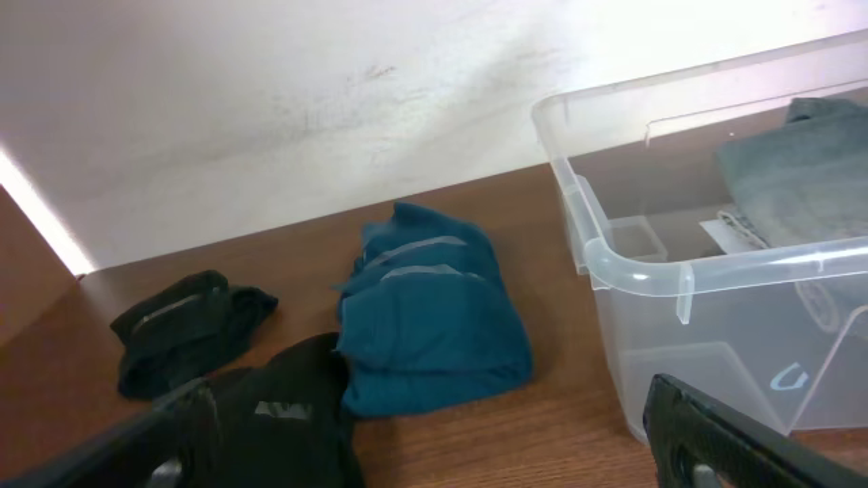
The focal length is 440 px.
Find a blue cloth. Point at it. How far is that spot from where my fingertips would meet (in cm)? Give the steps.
Where the fingertips would meet: at (431, 400), depth ≈ 9.5 cm
Blue cloth: at (436, 346), depth ≈ 27.7 cm
Forward = object depth - fingertip depth = 27.7 - 9.5 = 18.2 cm
Right of the fingertips ≈ 0.1 cm
Down from the fingertips ≈ 3.0 cm
Total distance = sqrt(forward^2 + right^2 + down^2) = sqrt(18.2^2 + 0.1^2 + 3.0^2) = 18.4 cm
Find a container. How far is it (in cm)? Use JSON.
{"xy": [712, 319], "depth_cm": 17.3}
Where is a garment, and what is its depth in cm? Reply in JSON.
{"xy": [185, 331], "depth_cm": 39.0}
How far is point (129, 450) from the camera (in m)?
0.07
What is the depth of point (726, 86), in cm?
37.7
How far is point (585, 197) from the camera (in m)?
0.22
